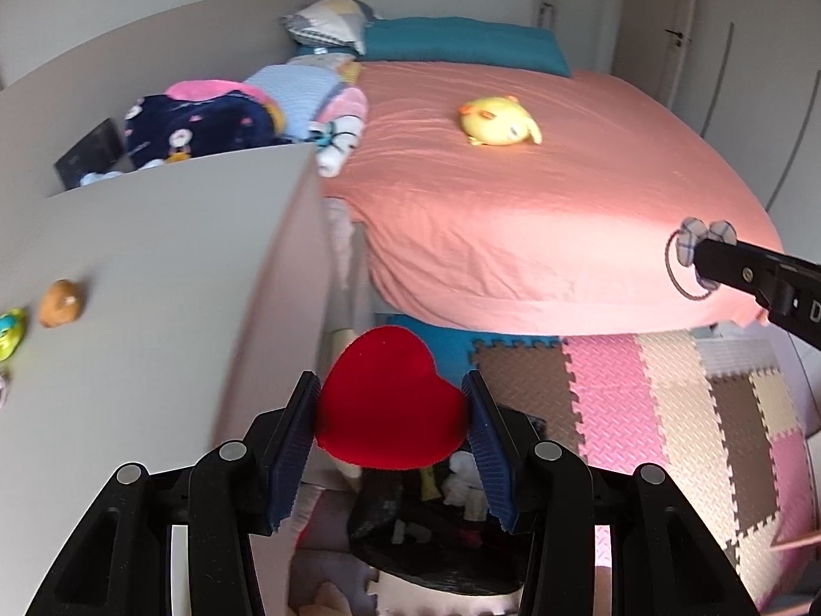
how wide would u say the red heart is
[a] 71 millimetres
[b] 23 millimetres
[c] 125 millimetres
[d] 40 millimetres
[d] 40 millimetres

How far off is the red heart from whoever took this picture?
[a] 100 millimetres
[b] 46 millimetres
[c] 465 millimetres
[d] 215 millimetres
[a] 100 millimetres

